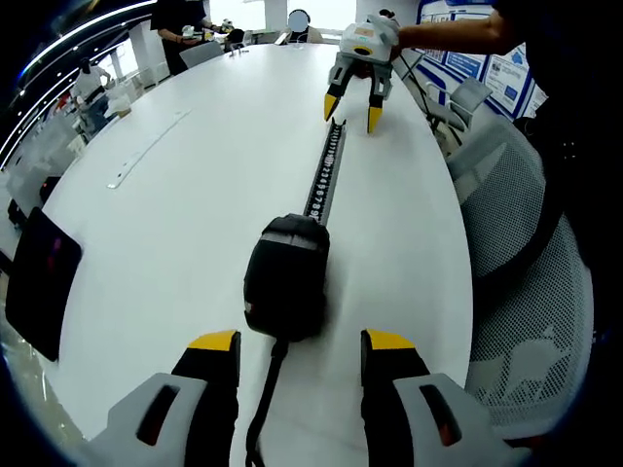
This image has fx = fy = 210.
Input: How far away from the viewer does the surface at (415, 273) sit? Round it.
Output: It's 20 centimeters away.
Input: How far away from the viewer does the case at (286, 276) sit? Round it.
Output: It's 11 centimeters away.
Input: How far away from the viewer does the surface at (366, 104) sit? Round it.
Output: It's 40 centimeters away.
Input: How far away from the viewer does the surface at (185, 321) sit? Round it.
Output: It's 16 centimeters away.
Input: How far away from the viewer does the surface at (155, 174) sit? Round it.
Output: It's 27 centimeters away.
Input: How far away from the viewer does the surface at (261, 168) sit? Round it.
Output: It's 27 centimeters away.
